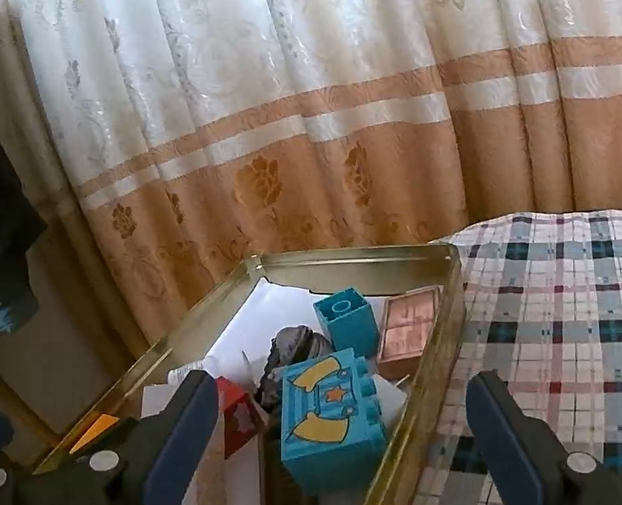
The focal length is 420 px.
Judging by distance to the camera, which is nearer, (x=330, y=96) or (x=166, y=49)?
(x=330, y=96)

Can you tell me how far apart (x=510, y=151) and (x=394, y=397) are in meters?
0.350

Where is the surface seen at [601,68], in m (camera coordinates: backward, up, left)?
(-0.322, 0.194, -0.294)

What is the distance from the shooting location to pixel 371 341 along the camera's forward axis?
268mm

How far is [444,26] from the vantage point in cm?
40.9

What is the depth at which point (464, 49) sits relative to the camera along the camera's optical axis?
16.07 inches

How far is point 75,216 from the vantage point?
0.925 meters

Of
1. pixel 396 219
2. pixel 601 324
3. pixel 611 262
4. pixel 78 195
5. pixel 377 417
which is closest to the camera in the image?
pixel 377 417

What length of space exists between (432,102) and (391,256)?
0.725ft

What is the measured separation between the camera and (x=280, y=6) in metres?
0.447

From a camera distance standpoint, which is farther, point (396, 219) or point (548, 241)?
point (396, 219)

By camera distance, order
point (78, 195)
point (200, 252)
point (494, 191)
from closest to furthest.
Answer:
point (494, 191)
point (200, 252)
point (78, 195)

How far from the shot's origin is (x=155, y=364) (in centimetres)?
28.1

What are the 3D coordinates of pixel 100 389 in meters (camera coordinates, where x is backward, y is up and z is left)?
(-1.286, -0.474, 0.754)

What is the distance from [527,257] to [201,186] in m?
0.559

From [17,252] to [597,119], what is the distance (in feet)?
2.997

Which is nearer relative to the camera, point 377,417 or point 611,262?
point 377,417

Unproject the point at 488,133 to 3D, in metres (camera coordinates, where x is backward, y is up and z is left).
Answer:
(-0.440, 0.140, -0.204)

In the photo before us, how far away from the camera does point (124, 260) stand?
0.905 m

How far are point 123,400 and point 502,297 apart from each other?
294mm

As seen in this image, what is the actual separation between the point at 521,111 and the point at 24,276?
0.978 metres

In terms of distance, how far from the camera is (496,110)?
0.420 m

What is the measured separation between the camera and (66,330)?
1.188 metres
